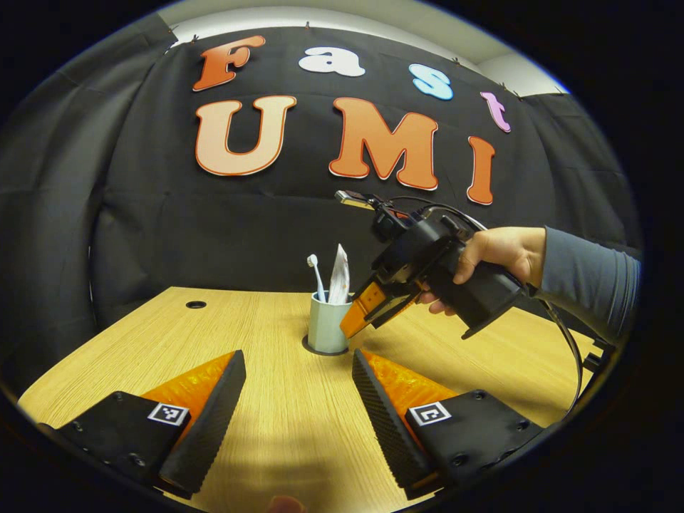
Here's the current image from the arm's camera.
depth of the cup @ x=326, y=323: 38.1 centimeters.
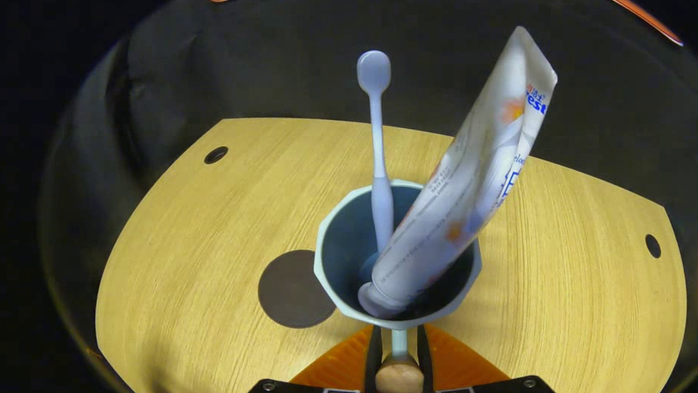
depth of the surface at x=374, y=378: 7.2 centimeters.
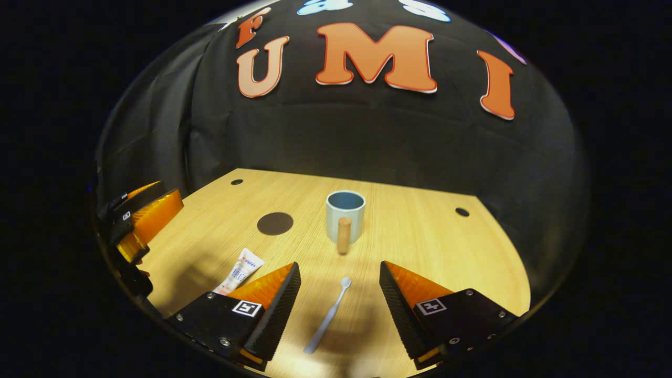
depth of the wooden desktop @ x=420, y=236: 33.9 centimeters.
